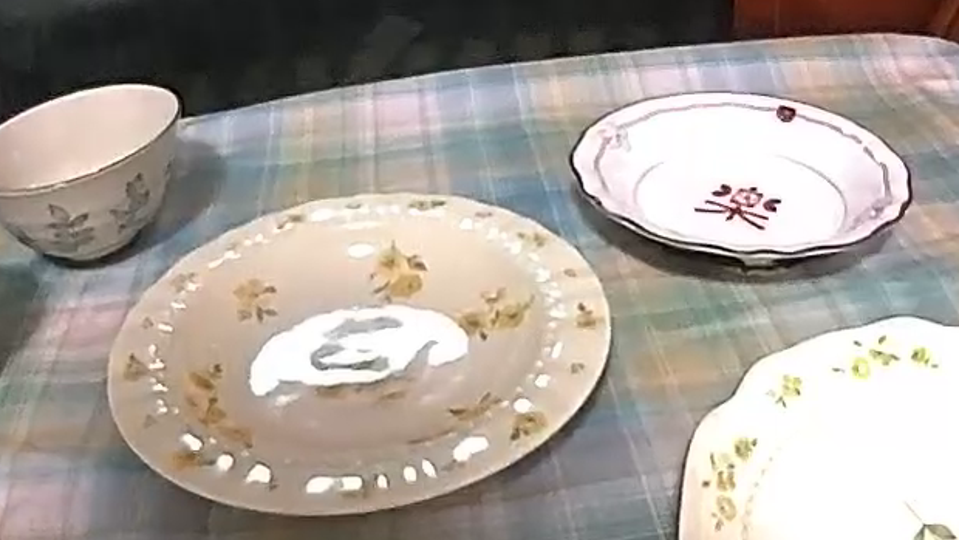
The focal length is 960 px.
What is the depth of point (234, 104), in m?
0.81
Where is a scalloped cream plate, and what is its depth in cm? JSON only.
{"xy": [353, 355], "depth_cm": 40.9}
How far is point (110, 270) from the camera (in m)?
0.48
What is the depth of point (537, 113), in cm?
60.1
